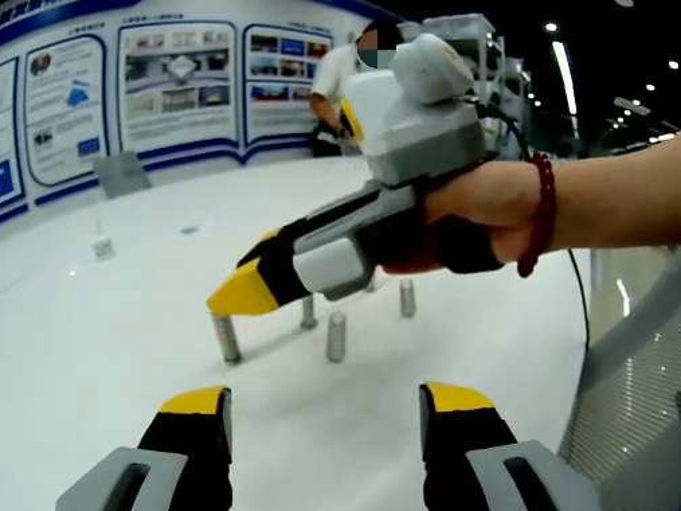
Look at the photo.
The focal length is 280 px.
Quick one: depth of the point at 465,410? Measure in centimetres. Format: JSON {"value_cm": 8.0}
Quick one: depth of the point at 351,170? Measure in centimetres. Format: JSON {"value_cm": 105.7}
Quick one: depth of the point at 298,378? Measure in centimetres. Format: JSON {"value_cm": 21.0}
Quick one: depth of the point at 349,106? Measure in centimetres. Format: JSON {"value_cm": 13.7}
Quick one: depth of the point at 235,163? Measure in centimetres. Format: JSON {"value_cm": 218.7}
